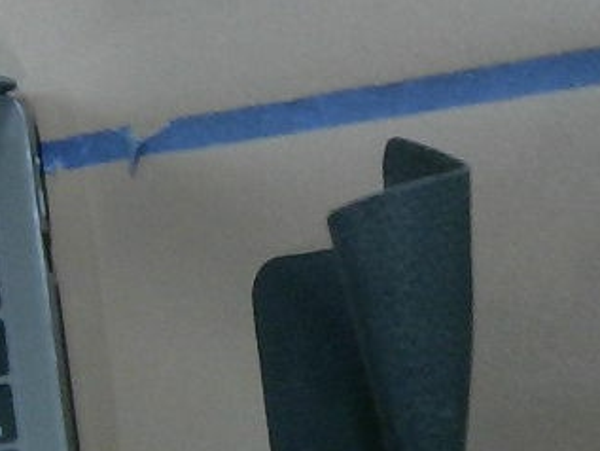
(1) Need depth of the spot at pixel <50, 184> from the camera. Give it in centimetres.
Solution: About 26.8 cm from the camera.
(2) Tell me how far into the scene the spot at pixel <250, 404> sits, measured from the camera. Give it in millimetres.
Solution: I'd estimate 249 mm.
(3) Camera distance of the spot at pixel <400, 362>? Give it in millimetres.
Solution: Maybe 103 mm.
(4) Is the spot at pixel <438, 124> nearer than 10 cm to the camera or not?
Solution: No.
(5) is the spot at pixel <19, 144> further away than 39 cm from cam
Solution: No.
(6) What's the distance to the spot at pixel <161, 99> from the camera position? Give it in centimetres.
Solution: Maybe 25.7 cm.
